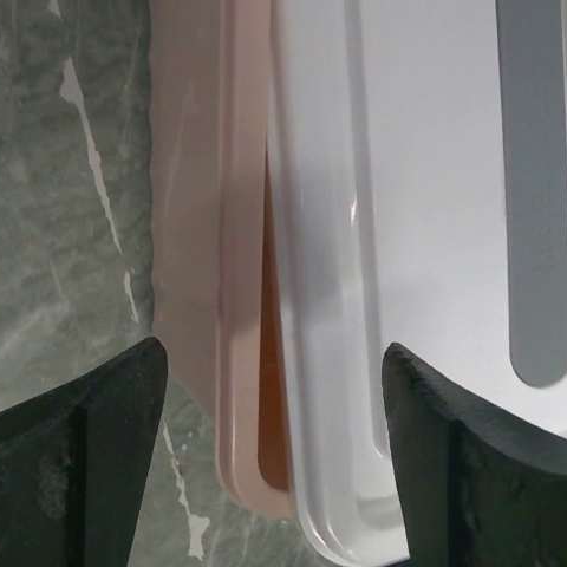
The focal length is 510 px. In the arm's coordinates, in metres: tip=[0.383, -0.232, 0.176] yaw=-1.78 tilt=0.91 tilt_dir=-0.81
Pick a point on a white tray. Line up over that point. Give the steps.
White tray: at (393, 203)
Spot straight below the gripper: (234, 329)
Error right in the picture ≈ 0.050 m
Error up in the picture ≈ 0.040 m
Picture right, in the arm's axes = (cos(yaw), sin(yaw)) = (cos(-1.78), sin(-1.78)) = (-0.208, -0.978)
Picture up, in the arm's axes = (-sin(yaw), cos(yaw)) = (0.978, -0.208)
Move = error right × picture right + error up × picture up = 0.050 × (-0.208, -0.978) + 0.040 × (0.978, -0.208) = (0.029, -0.057) m
Target = tip + move = (0.383, -0.232) + (0.029, -0.057) = (0.412, -0.289) m
Length of the move = √(0.029² + (-0.057)²) = 0.064 m
Lined up to begin with (within 0.02 m)? 0.064 ≥ 0.02, so no
